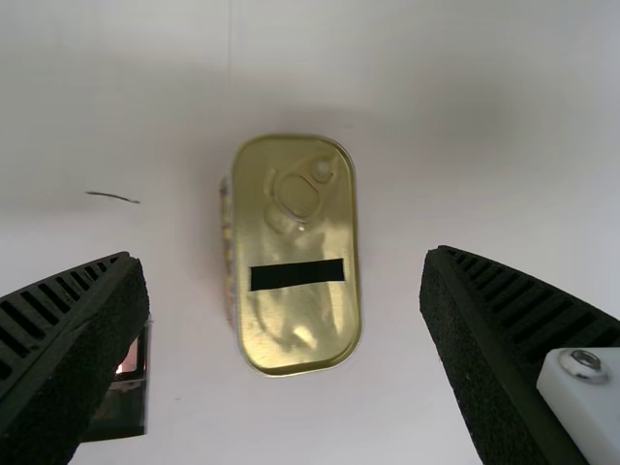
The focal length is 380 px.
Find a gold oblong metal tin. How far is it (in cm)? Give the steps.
Position in the image: (292, 212)
Edge pixels: (287, 135), (298, 372)
Apparent span = √((298 − 287)² + (372 − 135)²) = 237 px
Real span ≈ 10.1 cm
Distance = focal length × real span ÷ apparent span = 380 × 10.1 ÷ 237 = 16.2 cm
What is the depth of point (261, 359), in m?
0.158
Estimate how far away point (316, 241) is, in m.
0.164
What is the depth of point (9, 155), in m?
0.163
